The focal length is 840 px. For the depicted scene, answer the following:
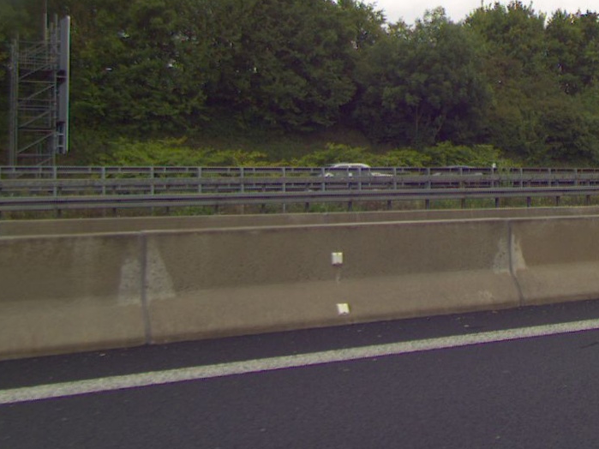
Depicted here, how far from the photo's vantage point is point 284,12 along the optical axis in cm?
4777

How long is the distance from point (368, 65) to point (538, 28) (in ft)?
68.2

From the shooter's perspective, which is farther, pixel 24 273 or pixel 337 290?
pixel 337 290

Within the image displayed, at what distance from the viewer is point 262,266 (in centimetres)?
717

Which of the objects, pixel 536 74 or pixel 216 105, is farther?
pixel 536 74

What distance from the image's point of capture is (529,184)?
27.3 metres

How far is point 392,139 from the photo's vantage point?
51241mm

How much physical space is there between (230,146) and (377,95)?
10.9 metres

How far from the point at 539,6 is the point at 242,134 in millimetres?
31051

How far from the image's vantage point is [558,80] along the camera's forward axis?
203ft

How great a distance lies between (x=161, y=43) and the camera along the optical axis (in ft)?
154

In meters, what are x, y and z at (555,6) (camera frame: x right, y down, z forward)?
(20.16, -16.44, 63.48)

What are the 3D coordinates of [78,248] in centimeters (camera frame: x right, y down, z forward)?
(-161, 16, 659)

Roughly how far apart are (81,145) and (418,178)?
21.0 m

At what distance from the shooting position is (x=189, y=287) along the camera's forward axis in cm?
689

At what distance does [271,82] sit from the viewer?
156ft

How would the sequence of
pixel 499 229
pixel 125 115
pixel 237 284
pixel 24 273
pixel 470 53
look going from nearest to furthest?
pixel 24 273 < pixel 237 284 < pixel 499 229 < pixel 125 115 < pixel 470 53

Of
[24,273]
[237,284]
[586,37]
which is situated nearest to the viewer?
[24,273]

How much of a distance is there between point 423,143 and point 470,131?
573 cm

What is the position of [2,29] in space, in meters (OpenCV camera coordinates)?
(-14.54, -9.41, 43.75)

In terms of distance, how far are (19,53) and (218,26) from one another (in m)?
11.0

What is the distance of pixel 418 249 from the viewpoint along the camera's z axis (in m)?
7.69

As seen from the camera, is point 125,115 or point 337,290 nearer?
point 337,290
